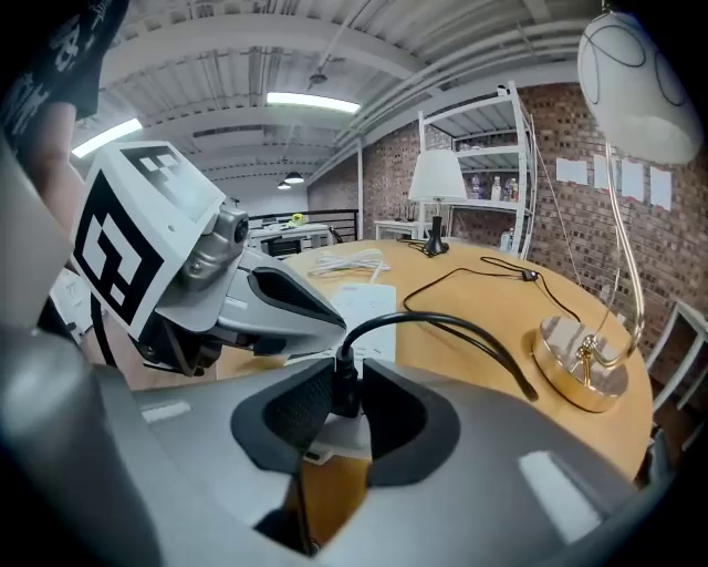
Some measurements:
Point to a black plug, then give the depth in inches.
(345, 372), 4 inches
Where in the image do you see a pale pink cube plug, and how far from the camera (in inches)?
I don't see any pale pink cube plug in this image.
